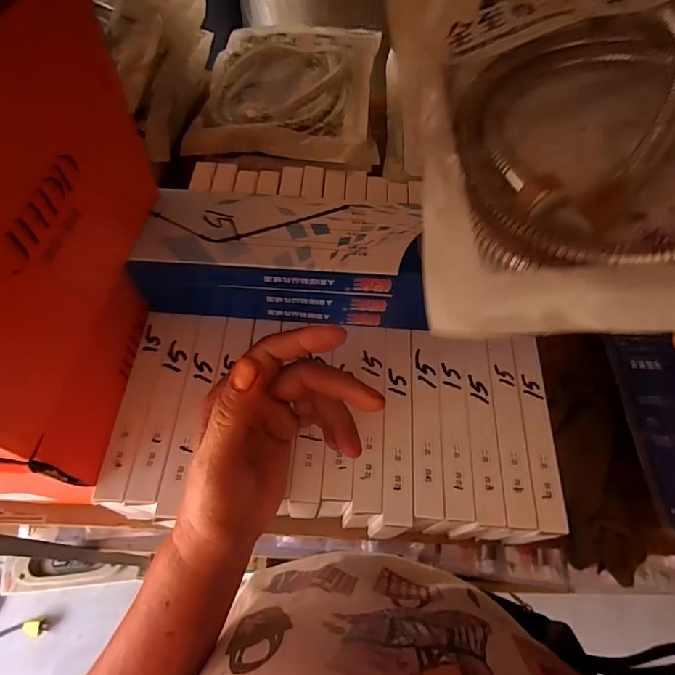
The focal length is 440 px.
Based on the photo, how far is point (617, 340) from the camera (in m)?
0.397

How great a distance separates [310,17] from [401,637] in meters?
1.790

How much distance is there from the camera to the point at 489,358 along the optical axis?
35.5cm

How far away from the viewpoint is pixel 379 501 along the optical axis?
292mm

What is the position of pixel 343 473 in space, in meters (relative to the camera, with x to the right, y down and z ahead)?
(0.004, 0.093, 0.299)

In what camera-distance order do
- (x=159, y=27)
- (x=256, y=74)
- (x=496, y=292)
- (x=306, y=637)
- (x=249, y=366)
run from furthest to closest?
(x=256, y=74), (x=159, y=27), (x=306, y=637), (x=249, y=366), (x=496, y=292)

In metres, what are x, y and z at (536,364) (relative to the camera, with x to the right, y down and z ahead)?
(0.161, 0.022, 0.354)

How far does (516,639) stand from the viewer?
0.262 metres

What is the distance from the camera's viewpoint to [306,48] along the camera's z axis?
0.544m

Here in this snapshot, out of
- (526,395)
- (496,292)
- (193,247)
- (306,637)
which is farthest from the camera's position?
(526,395)

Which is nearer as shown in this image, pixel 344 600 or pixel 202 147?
pixel 344 600

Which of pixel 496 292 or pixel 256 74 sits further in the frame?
pixel 256 74

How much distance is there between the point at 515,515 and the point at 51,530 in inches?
30.09

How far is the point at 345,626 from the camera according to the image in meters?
0.267

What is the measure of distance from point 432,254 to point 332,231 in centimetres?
14.7

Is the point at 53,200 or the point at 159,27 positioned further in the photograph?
the point at 159,27

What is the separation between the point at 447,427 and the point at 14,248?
0.277 m

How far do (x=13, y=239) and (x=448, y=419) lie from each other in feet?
0.917

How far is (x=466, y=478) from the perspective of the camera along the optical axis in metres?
0.303

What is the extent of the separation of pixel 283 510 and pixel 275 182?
306mm

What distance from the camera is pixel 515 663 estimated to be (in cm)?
23.8

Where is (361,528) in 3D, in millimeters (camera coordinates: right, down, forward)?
(19, 149, 341)

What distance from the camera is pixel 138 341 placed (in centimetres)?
33.4
